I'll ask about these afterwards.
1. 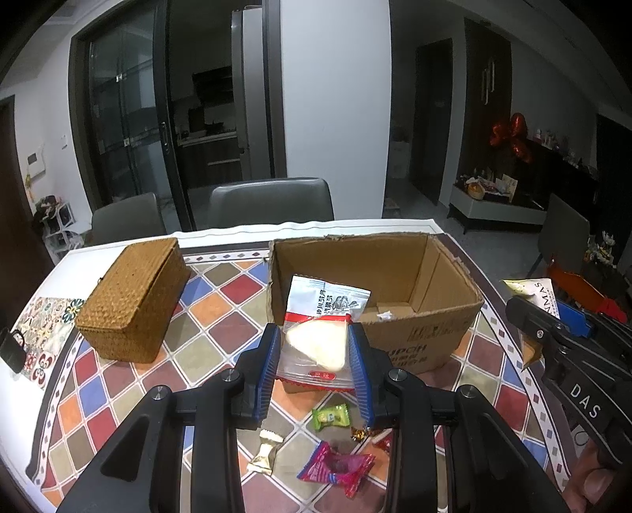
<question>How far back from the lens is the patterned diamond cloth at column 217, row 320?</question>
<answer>400 millimeters</answer>
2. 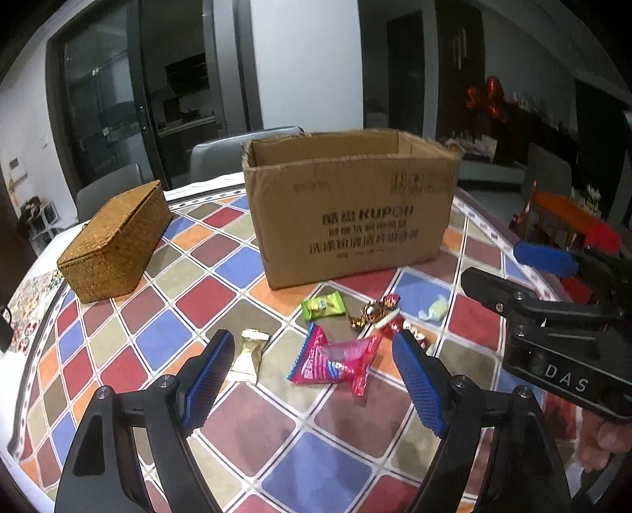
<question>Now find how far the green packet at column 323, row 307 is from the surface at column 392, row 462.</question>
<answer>167 millimeters</answer>
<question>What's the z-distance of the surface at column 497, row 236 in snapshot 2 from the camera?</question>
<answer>347 millimeters</answer>
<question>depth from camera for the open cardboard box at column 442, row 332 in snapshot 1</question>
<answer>231 millimeters</answer>
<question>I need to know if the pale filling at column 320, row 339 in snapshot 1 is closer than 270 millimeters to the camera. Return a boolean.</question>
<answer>true</answer>
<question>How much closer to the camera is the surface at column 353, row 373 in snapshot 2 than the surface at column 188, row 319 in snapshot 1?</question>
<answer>221 millimeters</answer>
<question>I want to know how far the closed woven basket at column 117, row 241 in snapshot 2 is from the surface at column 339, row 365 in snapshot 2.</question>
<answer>340 millimeters</answer>
